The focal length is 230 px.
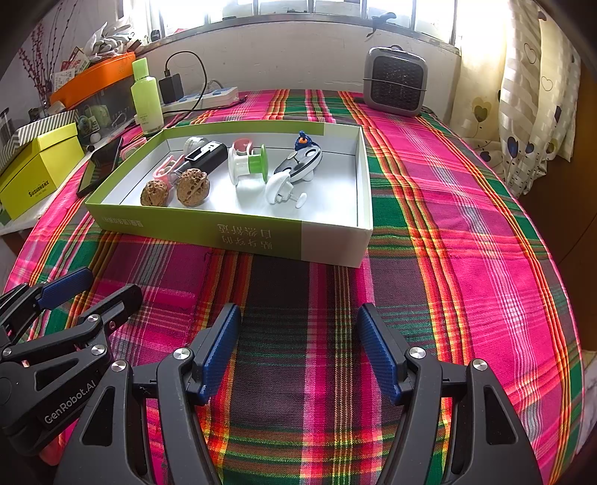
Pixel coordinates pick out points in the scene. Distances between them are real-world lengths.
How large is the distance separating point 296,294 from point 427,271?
0.091m

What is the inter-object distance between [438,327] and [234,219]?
13.7cm

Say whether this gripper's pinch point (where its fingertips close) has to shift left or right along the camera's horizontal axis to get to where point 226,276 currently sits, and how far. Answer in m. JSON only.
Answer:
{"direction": "left", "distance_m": 0.046}

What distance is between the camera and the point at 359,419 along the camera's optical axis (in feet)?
0.288

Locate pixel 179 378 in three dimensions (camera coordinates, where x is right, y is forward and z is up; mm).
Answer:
(-38, 59, -42)

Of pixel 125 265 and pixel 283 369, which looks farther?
pixel 125 265

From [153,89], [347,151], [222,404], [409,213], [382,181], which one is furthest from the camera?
[153,89]

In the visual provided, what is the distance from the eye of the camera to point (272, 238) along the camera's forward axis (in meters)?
0.132

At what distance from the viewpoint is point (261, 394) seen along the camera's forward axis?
97 mm

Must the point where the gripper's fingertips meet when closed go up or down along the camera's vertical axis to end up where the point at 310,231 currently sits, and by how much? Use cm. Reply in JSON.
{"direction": "up", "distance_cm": 4.6}

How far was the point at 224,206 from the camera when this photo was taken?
0.179 m

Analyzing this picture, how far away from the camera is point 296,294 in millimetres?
133

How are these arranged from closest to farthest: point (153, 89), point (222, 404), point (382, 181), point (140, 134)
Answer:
1. point (222, 404)
2. point (382, 181)
3. point (153, 89)
4. point (140, 134)

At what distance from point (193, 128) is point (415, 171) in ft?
0.855

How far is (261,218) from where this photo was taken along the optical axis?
0.394 ft

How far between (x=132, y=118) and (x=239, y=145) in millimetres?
564

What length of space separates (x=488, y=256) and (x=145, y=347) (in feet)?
0.866

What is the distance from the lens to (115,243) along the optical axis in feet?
0.519

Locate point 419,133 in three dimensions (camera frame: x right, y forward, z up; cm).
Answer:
(19.7, 29.7, 18.8)

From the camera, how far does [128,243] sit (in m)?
0.158

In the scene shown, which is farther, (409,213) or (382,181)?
(382,181)

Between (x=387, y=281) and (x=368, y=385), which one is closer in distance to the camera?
(x=368, y=385)

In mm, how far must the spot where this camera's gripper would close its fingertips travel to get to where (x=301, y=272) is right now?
26

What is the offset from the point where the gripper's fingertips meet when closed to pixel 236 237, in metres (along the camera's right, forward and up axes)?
(-0.038, 0.008, 0.044)

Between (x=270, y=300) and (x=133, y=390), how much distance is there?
0.295 ft

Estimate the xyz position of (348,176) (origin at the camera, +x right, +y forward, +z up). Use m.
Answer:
(0.048, 0.202, 0.069)

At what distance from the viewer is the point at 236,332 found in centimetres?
11.0
